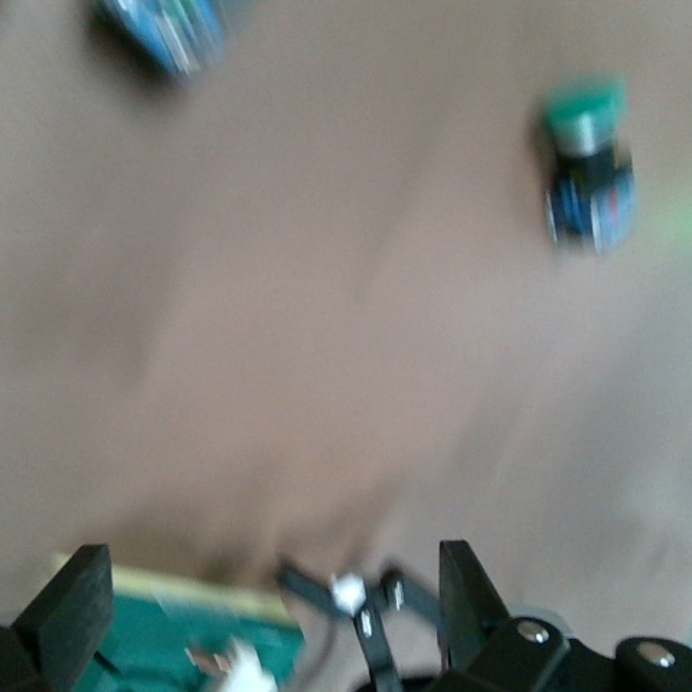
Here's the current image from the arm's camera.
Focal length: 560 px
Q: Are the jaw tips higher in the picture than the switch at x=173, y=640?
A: yes
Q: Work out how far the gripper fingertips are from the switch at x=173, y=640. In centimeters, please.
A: 8.5 centimetres
